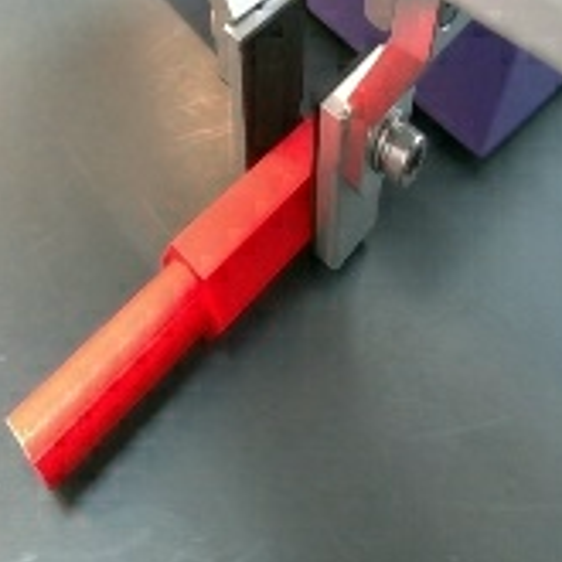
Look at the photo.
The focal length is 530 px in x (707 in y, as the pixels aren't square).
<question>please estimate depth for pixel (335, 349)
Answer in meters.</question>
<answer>Pixel (335, 349) sits about 0.135 meters away.</answer>
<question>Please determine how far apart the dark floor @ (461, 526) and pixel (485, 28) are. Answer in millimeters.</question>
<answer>Roughly 97 millimeters in a straight line.</answer>
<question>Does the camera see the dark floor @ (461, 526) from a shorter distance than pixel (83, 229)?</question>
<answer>Yes.</answer>
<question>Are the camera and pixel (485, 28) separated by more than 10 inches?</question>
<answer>No.</answer>
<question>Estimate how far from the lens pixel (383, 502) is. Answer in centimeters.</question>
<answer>11.8 centimeters or so.</answer>
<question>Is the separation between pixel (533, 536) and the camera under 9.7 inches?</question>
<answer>Yes.</answer>
